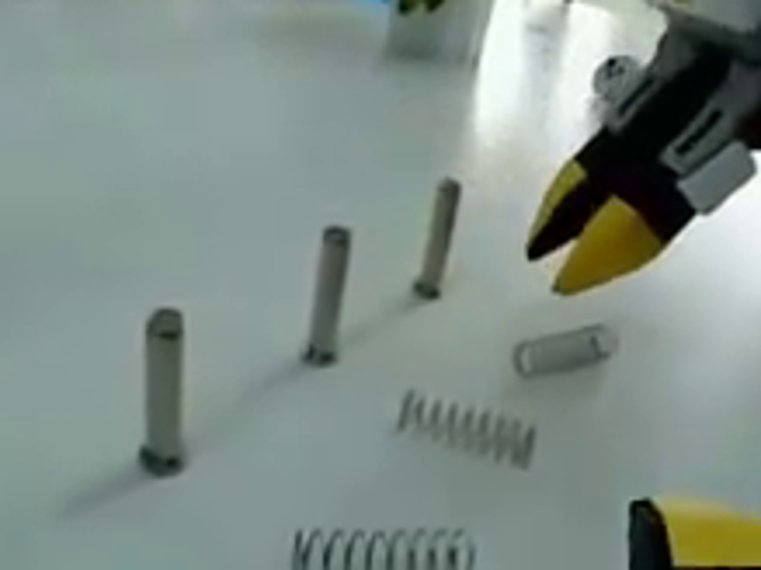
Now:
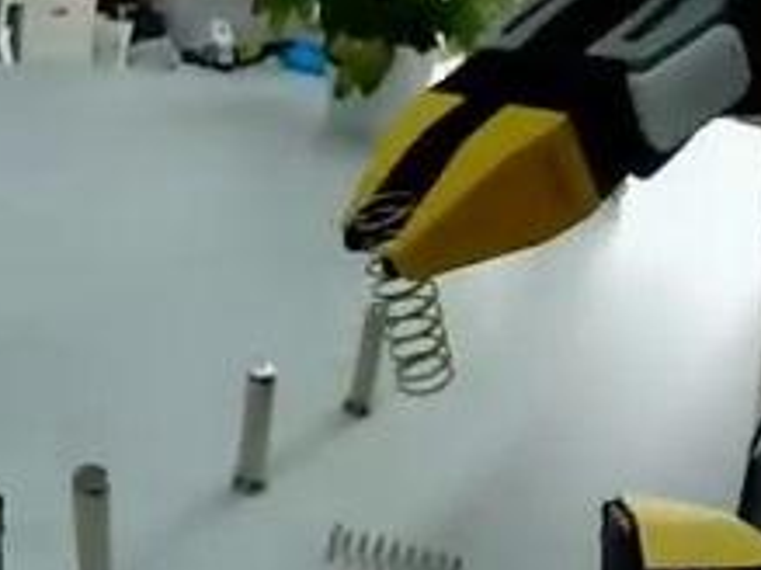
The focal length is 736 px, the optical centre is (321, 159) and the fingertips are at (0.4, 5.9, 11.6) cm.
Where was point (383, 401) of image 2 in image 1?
[454, 284]
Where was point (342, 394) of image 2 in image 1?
[412, 276]
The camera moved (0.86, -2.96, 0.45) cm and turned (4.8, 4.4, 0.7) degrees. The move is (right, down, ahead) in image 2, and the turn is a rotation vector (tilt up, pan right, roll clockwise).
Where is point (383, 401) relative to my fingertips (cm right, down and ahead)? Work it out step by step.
Match in image 1: (454, 284)
Lens distortion: too large to triangulate
Estimated depth ≈ 36.4 cm
Right of the camera ≈ 3.2 cm
Down from the camera ≈ 12.5 cm
From the fingertips = (right, down, depth) − fingertips = (3.2, 12.5, 36.4) − (0.4, 5.9, 11.6) = (2.8, 6.6, 24.8) cm
If I closed now, would that point be between the fingertips? no
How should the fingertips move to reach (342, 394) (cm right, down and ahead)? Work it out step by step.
Match in image 1: (412, 276)
Lens distortion: too large to triangulate
Estimated depth ≈ 36.8 cm
Right of the camera ≈ 1.1 cm
Down from the camera ≈ 12.2 cm
From the fingertips = (right, down, depth) − fingertips = (1.1, 12.2, 36.8) − (0.4, 5.9, 11.6) = (0.7, 6.3, 25.2) cm
If I closed now, would that point be between the fingertips? no
